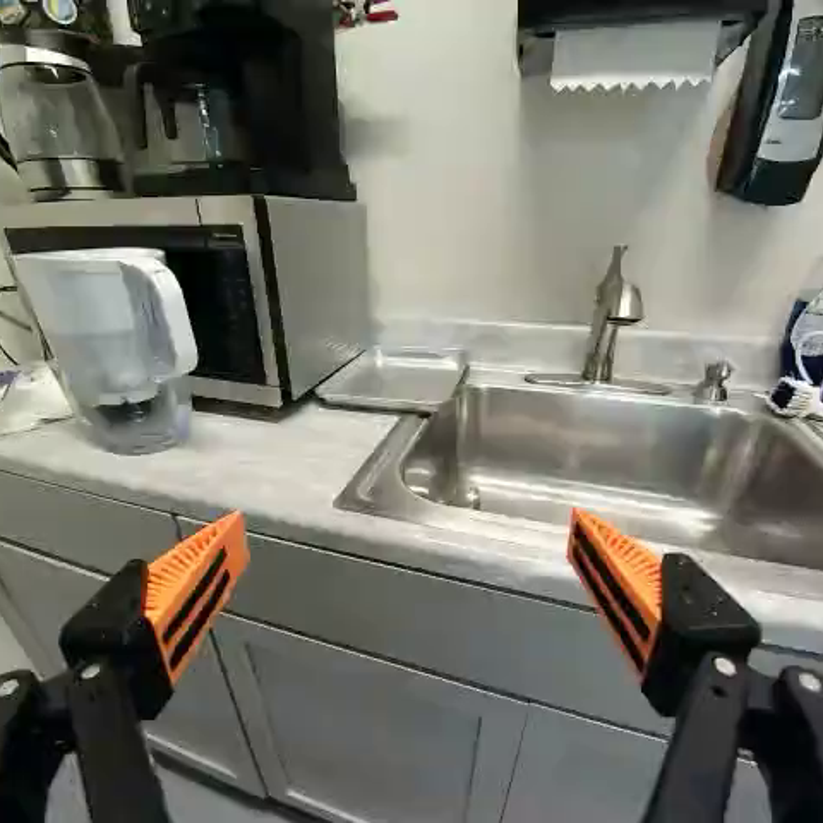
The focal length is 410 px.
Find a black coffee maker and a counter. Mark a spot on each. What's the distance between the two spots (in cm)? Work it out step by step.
Black coffee maker: at (242, 102), depth ≈ 62.0 cm
Counter: at (276, 482), depth ≈ 50.3 cm
Difference across the image ≈ 57.7 cm
Depth difference = 62.0 - 50.3 = 11.7 cm
Total distance = √(difference across the image² + depth difference²) = √(57.7² + 11.7²) = 58.9 cm
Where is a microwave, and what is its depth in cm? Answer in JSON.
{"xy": [311, 285], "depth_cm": 64.2}
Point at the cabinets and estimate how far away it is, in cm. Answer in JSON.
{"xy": [369, 703], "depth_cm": 55.7}
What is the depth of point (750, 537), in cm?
63.9
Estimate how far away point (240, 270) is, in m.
0.542
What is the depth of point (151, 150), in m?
0.615
